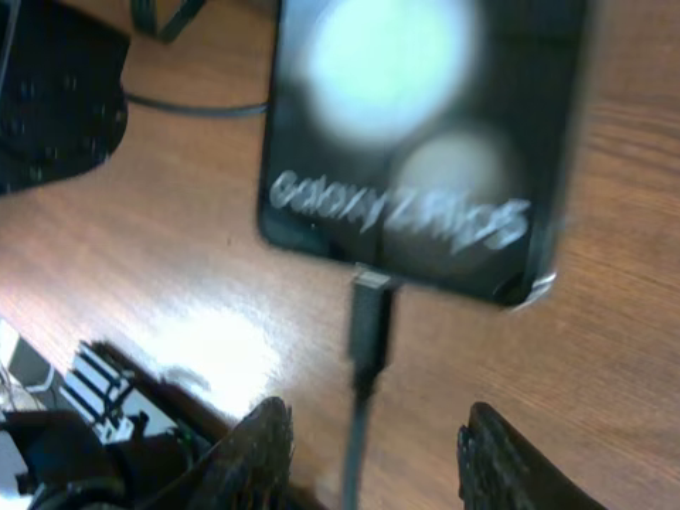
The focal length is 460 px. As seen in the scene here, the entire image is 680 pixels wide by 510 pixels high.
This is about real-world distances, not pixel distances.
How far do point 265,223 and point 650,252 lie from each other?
268 mm

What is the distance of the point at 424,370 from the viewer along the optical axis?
33.6cm

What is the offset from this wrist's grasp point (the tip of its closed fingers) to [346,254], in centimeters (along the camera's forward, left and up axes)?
(0.2, 0.7, 3.5)

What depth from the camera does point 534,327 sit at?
0.300 meters

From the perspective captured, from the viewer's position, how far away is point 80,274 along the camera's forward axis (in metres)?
0.583

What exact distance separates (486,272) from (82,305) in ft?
1.939

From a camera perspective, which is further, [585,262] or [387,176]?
[585,262]

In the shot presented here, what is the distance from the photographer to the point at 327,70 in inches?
3.79

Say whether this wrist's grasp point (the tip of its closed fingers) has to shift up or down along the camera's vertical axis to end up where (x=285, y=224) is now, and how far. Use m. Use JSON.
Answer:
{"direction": "up", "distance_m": 0.041}

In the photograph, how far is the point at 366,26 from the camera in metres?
0.091

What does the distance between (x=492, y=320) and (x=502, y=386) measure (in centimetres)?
4.5

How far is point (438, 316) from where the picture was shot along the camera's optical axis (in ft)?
1.107

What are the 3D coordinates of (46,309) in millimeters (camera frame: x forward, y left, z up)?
(605, 365, -68)

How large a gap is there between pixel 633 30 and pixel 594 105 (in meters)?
0.059

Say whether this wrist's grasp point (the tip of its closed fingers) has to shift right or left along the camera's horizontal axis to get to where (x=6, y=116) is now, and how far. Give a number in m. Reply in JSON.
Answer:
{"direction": "left", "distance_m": 0.124}

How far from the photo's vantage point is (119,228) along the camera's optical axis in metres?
0.561

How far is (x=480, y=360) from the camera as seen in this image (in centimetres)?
31.5

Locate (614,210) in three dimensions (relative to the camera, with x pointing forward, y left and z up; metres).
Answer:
(0.287, -0.181, 0.029)

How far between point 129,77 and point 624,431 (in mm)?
656

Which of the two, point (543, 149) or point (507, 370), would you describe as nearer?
point (543, 149)

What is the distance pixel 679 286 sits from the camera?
0.260m

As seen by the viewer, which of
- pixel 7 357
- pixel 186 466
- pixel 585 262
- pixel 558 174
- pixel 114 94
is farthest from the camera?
pixel 7 357

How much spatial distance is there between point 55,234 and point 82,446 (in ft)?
1.297

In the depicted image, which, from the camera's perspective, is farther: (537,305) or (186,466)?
(186,466)

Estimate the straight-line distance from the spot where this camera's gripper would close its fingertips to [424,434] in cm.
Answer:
25.6

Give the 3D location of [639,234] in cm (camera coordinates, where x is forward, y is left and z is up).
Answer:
(27.7, -19.2, 1.3)

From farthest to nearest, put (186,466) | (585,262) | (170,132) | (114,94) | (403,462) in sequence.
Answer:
1. (170,132)
2. (186,466)
3. (403,462)
4. (585,262)
5. (114,94)
